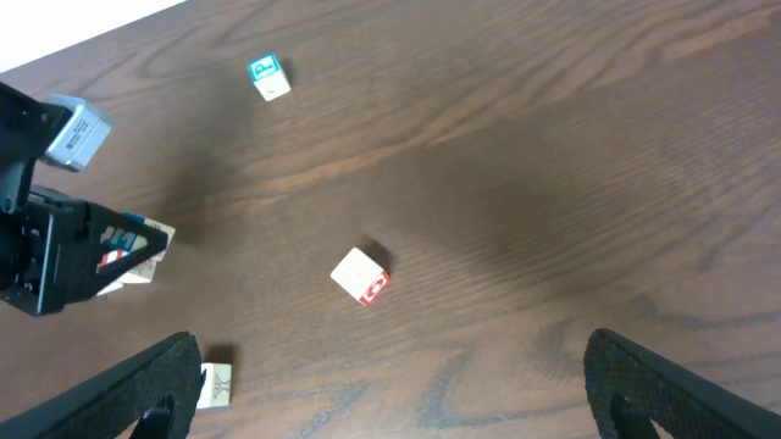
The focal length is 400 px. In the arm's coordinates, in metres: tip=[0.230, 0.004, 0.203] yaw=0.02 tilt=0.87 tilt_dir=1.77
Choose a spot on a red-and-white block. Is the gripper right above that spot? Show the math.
Red-and-white block: at (359, 274)
Spot straight below the gripper: (447, 385)
Offset right in the picture ≈ -0.060 m
Offset up in the picture ≈ 0.077 m
Picture right, in the arm's axes = (cos(yaw), sin(yaw)) = (cos(0.02), sin(0.02)) = (1.000, 0.020)
Picture up, in the arm's axes = (-sin(yaw), cos(yaw)) = (-0.020, 1.000)
Move = offset right * picture right + offset up * picture up = -0.060 * (1.000, 0.020) + 0.077 * (-0.020, 1.000) = (-0.062, 0.076) m
Target = tip + move = (0.230, 0.004) + (-0.062, 0.076) = (0.168, 0.080) m
Length of the move = sqrt((-0.062)^2 + 0.076^2) = 0.098 m
Lined up (within 0.02 m)? 0.098 >= 0.02, so no
